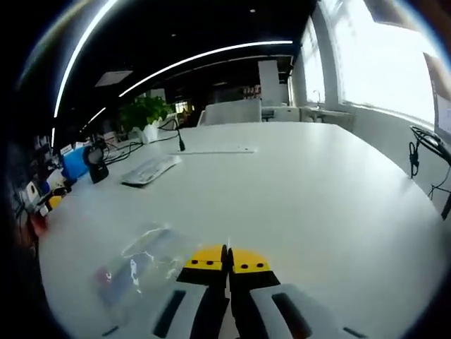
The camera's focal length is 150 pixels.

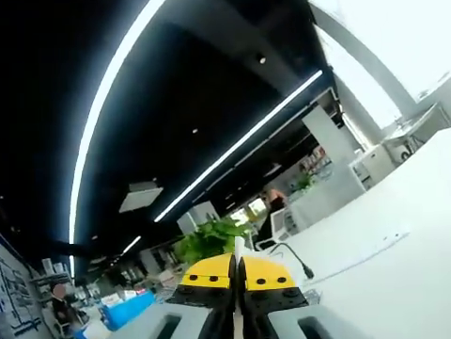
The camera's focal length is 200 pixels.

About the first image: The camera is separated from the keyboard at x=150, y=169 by 13.7in.
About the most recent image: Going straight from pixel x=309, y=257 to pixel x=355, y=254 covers 8.3in.
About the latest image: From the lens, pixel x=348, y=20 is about 53.0in away.
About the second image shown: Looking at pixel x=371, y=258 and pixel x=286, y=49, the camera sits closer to pixel x=371, y=258.
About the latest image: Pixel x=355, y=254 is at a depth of 14.0in.
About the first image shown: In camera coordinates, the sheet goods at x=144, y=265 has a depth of 4.9in.
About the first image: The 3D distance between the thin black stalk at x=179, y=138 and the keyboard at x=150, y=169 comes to 6.7in.
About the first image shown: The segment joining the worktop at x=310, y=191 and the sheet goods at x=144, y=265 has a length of 10.0in.
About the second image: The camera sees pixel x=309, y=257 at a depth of 21.6in.
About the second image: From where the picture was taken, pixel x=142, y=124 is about 104.0in away.
